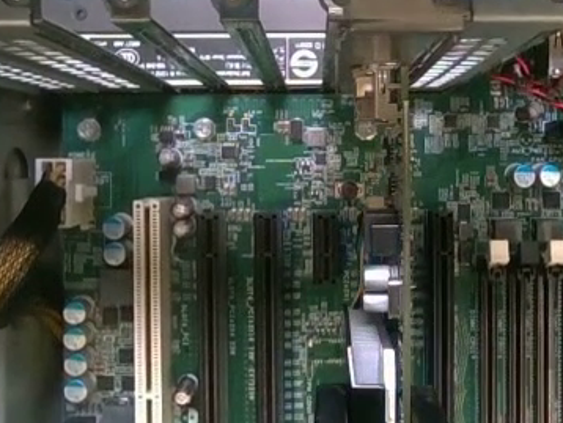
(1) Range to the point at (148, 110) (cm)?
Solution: 22.8 centimeters.
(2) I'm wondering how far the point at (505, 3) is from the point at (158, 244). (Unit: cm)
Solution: 14.6 centimeters.
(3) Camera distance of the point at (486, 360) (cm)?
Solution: 22.4 centimeters.
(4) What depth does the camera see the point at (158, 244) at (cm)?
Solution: 21.9 centimeters.
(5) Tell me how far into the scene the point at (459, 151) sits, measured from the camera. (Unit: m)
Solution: 0.222 meters.
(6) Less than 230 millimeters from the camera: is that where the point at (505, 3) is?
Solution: Yes.
